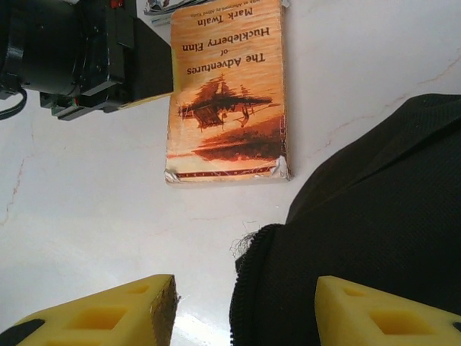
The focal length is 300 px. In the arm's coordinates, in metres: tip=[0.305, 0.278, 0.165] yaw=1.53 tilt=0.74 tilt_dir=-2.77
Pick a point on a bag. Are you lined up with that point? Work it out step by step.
Bag: at (419, 201)
Where the gripper would land, going straight down: (255, 285)
Offset right in the picture ≈ 0.057 m
Offset up in the picture ≈ 0.030 m
Picture right, in the arm's axes = (cos(yaw), sin(yaw)) = (cos(1.53), sin(1.53)) = (0.041, 0.999)
Picture up, in the arm's axes = (-sin(yaw), cos(yaw)) = (-0.999, 0.041)
Move = offset right · picture right + offset up · picture up = 0.057 · (0.041, 0.999) + 0.030 · (-0.999, 0.041) = (-0.028, 0.058) m
Target = tip + move = (0.305, 0.278) + (-0.028, 0.058) = (0.277, 0.336) m
Distance to move = √((-0.028)² + 0.058²) = 0.064 m
Lined up (within 0.02 m)? 0.064 ≥ 0.02, so no
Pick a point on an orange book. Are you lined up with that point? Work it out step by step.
Orange book: at (226, 136)
Where the gripper would land, going straight down: (255, 285)
Offset right in the picture ≈ -0.063 m
Offset up in the picture ≈ 0.103 m
Picture right, in the arm's axes = (cos(yaw), sin(yaw)) = (cos(1.53), sin(1.53)) = (0.041, 0.999)
Picture up, in the arm's axes = (-sin(yaw), cos(yaw)) = (-0.999, 0.041)
Move = offset right · picture right + offset up · picture up = -0.063 · (0.041, 0.999) + 0.103 · (-0.999, 0.041) = (-0.105, -0.059) m
Target = tip + move = (0.305, 0.278) + (-0.105, -0.059) = (0.200, 0.219) m
Distance to move = √((-0.105)² + (-0.059)²) = 0.120 m
Lined up (within 0.02 m)? 0.120 ≥ 0.02, so no
